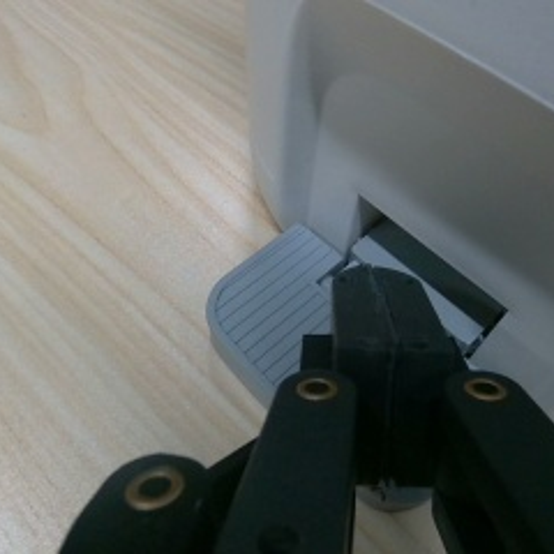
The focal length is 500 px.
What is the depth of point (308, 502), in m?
0.051
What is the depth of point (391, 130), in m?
0.088
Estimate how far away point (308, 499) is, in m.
0.051
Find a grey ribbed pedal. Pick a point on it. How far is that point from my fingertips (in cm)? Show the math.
Where the fingertips would meet: at (366, 315), depth ≈ 11.2 cm
Grey ribbed pedal: at (268, 308), depth ≈ 11.3 cm
Forward = object depth − fingertip depth = 11.3 − 11.2 = 0.1 cm
Right of the fingertips ≈ -2.2 cm
Down from the fingertips ≈ -0.2 cm
Total distance = √(forward² + right² + down²) = √(0.1² + (-2.2)² + (-0.2)²) = 2.2 cm
